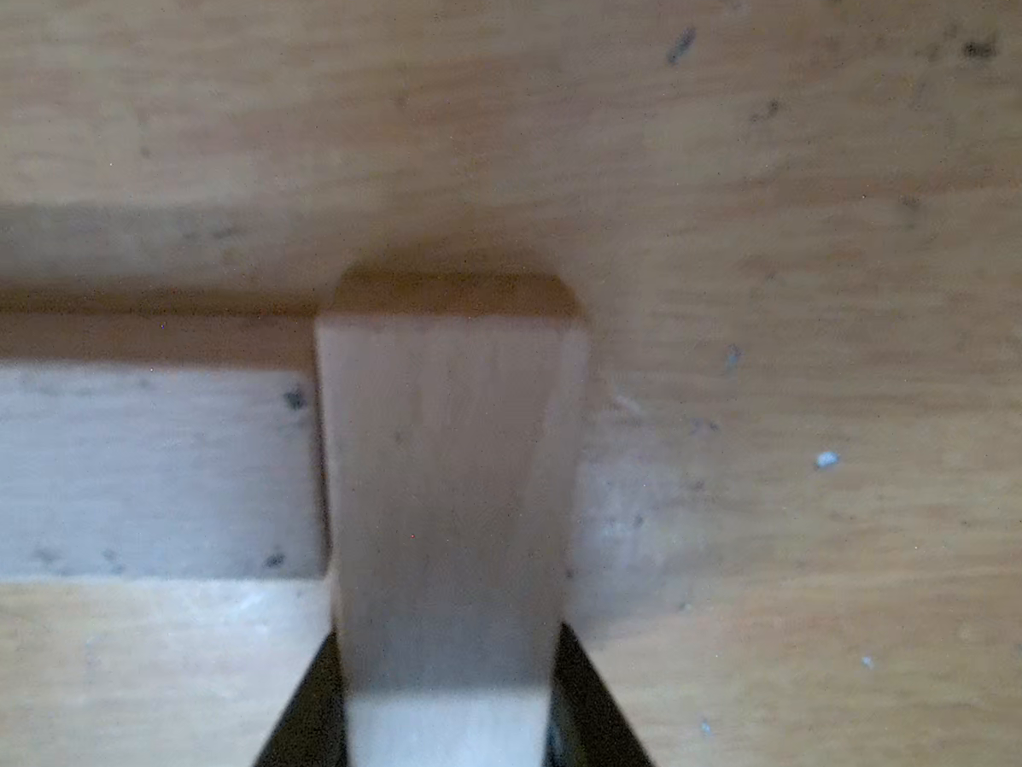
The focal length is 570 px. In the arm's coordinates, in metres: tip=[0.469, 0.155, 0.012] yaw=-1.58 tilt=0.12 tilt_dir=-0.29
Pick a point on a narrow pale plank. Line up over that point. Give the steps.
Narrow pale plank: pixel (5, 447)
Where the gripper would land: (435, 658)
Gap right in the picture ≈ -0.049 m
Gap up in the picture ≈ 0.047 m
Picture right, in the arm's axes = (cos(yaw), sin(yaw)) = (cos(-1.58), sin(-1.58)) = (-0.009, -1.000)
Picture up, in the arm's axes = (-sin(yaw), cos(yaw)) = (1.000, -0.009)
Move = gap right × picture right + gap up × picture up = -0.049 × (-0.009, -1.000) + 0.047 × (1.000, -0.009) = (0.047, 0.049) m
New position = tip + move = (0.469, 0.155) + (0.047, 0.049) = (0.516, 0.204) m
Distance to move = √(0.047² + 0.049²) = 0.068 m
Lined up already (within 0.02 m)? 0.068 ≥ 0.02, so no
